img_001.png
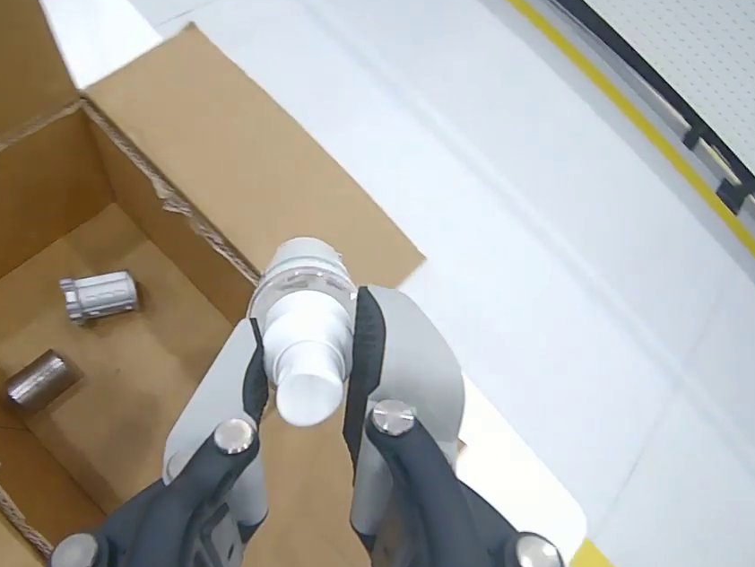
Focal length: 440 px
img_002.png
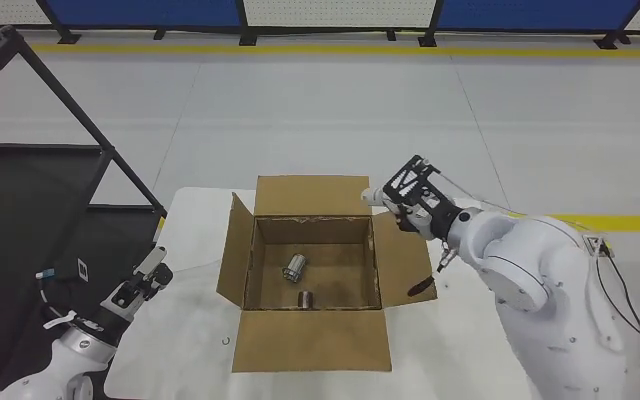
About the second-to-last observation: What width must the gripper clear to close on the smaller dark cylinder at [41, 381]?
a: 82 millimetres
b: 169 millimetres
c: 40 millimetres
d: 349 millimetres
c
